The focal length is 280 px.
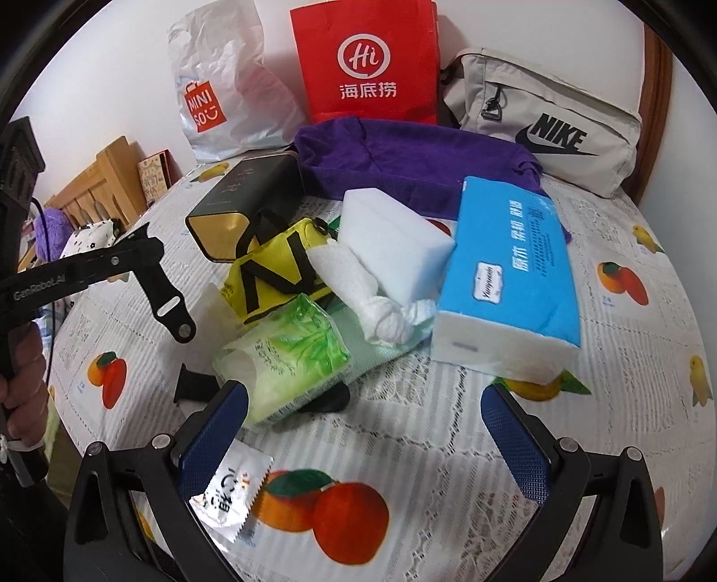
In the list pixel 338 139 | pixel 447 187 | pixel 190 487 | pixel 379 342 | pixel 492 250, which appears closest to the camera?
pixel 190 487

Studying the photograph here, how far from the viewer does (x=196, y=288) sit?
0.236 m

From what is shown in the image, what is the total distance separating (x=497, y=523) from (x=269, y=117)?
57.4 cm

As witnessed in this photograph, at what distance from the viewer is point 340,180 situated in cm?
27.6

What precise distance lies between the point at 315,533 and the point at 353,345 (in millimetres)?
120

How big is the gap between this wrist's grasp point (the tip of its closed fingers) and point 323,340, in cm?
3.3

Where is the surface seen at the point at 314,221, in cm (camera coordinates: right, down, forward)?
(-3.8, -6.4, 20.4)

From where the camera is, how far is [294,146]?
0.345 m

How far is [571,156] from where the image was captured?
0.284m

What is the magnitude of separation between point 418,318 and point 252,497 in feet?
0.505

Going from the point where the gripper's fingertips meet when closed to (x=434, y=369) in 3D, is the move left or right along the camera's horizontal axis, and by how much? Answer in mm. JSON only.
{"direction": "right", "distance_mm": 45}

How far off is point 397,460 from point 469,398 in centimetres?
5.8

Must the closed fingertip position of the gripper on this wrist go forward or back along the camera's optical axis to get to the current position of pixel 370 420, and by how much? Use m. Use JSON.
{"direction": "forward", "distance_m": 0.025}

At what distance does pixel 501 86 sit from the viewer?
0.899 ft

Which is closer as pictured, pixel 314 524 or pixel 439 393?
pixel 314 524

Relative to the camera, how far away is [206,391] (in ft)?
0.544

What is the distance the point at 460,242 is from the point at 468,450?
126 mm

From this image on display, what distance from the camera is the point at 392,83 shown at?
1.098ft

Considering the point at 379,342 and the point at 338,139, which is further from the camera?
the point at 338,139

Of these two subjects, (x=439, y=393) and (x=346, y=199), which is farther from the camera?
(x=346, y=199)

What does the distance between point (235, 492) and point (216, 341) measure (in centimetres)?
11.3

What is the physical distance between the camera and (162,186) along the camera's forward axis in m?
0.645

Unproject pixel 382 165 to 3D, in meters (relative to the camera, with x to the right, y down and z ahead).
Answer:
(0.024, -0.186, 0.335)

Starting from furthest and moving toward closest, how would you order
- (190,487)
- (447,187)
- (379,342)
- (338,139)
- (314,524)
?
1. (338,139)
2. (447,187)
3. (379,342)
4. (314,524)
5. (190,487)

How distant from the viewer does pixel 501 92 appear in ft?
0.918

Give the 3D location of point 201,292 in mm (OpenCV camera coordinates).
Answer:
(-156, -12, 232)

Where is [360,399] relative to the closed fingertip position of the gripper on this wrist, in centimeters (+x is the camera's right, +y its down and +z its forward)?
(-0.3, 2.2, 3.3)
